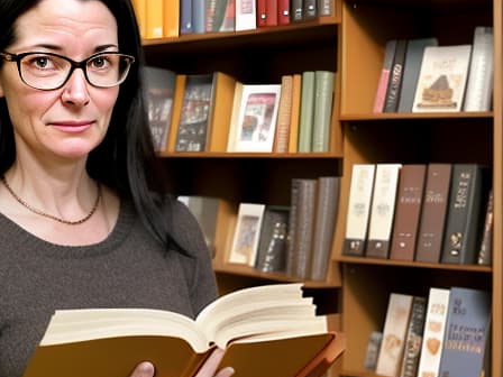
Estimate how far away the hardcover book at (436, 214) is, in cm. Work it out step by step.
Endpoints: (440, 163), (427, 263)
Actual size ~ 25.7 cm
Apparent size = sqrt((440 - 427)**2 + (263 - 163)**2) = 101 px
Focal length ~ 970 px
Depth = focal length * actual size / apparent size = 970 * 25.7 / 101 = 246.8 cm
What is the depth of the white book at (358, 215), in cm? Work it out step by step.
Endpoints: (364, 164), (352, 255)
Actual size ~ 24.8 cm
Apparent size = sqrt((364 - 352)**2 + (255 - 164)**2) = 92 px
Depth = focal length * actual size / apparent size = 970 * 24.8 / 92 = 261.5 cm
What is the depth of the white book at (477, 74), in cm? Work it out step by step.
Endpoints: (486, 26), (476, 111)
Actual size ~ 21.8 cm
Apparent size = sqrt((486 - 476)**2 + (111 - 26)**2) = 86 px
Depth = focal length * actual size / apparent size = 970 * 21.8 / 86 = 245.9 cm
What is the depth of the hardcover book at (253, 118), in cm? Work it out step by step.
Endpoints: (258, 84), (249, 152)
Actual size ~ 20.4 cm
Apparent size = sqrt((258 - 249)**2 + (152 - 84)**2) = 69 px
Depth = focal length * actual size / apparent size = 970 * 20.4 / 69 = 286.8 cm
